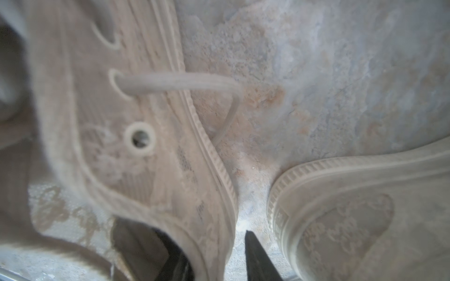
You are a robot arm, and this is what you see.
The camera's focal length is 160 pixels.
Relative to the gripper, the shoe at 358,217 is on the right.
